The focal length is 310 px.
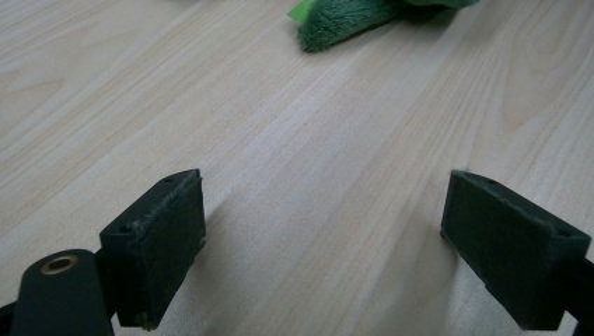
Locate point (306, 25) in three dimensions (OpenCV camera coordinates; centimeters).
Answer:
(0.4, -6.3, 13.5)

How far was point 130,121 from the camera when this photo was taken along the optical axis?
0.125 meters

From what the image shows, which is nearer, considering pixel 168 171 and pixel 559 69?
pixel 168 171

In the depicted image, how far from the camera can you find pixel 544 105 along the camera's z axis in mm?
129

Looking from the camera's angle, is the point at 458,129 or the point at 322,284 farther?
the point at 458,129

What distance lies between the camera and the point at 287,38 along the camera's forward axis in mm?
148

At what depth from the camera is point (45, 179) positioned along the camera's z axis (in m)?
0.112

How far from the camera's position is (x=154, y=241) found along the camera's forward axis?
0.208 ft

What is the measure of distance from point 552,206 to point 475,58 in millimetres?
75

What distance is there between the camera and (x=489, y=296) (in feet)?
0.309

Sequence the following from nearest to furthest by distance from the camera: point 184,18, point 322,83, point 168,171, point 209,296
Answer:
point 209,296 → point 168,171 → point 322,83 → point 184,18

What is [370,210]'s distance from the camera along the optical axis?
0.107m

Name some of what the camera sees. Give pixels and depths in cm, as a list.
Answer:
- toy (343, 24): 13.7 cm

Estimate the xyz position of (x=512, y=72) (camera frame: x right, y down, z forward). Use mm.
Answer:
(99, -44, 138)

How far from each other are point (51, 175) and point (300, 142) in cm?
9.5

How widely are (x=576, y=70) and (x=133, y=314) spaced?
0.194 metres

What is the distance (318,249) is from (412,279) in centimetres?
3.1

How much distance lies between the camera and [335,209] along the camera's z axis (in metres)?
0.107
